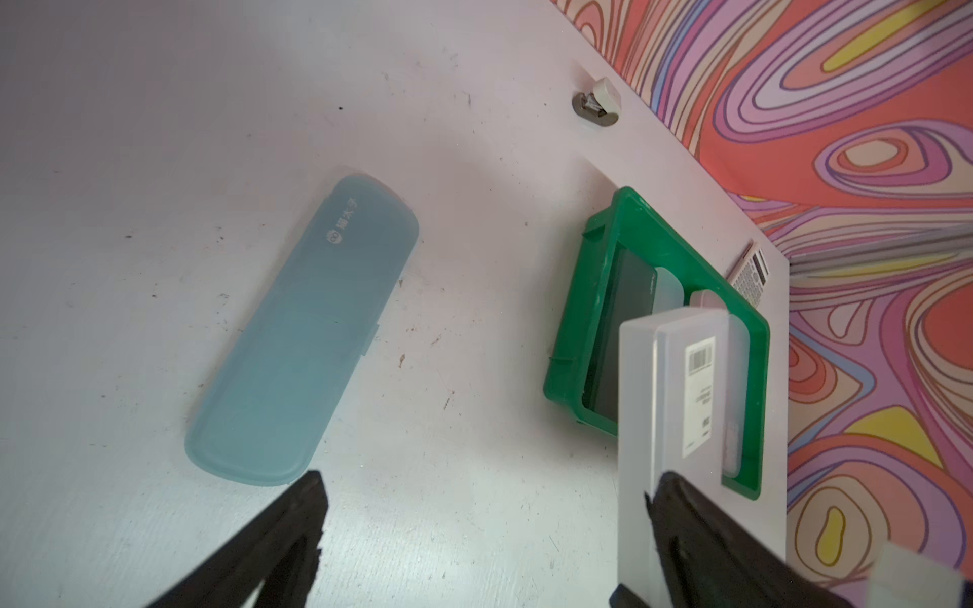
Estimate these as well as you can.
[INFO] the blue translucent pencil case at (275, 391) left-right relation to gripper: left
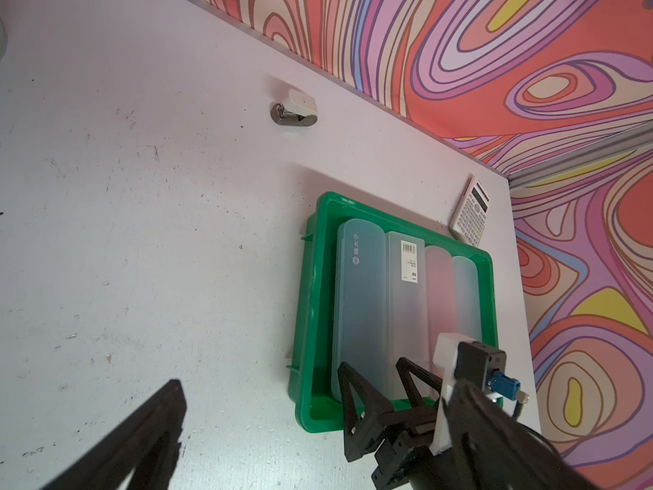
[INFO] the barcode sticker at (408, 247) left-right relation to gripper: right
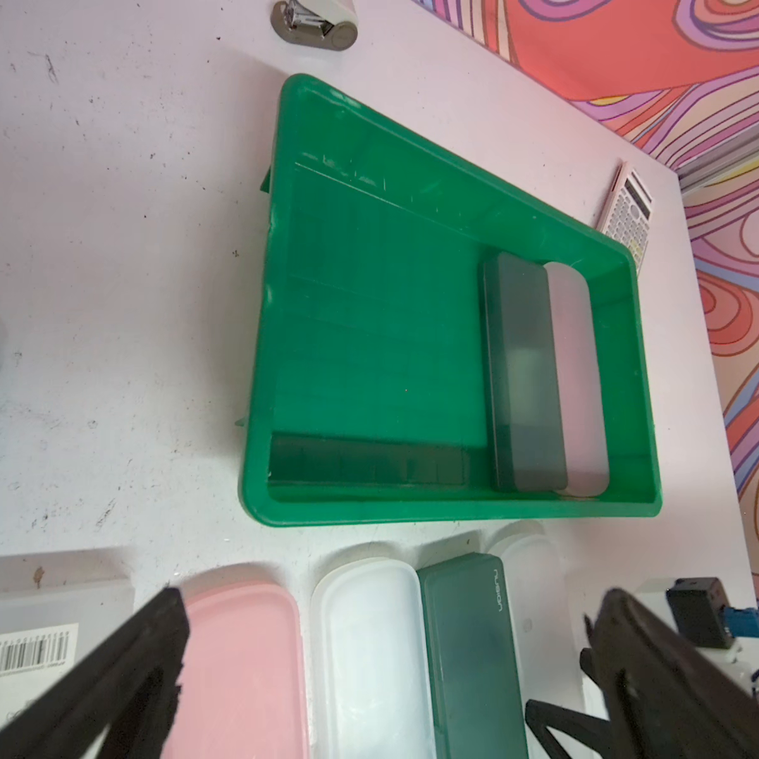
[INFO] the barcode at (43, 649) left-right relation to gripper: left
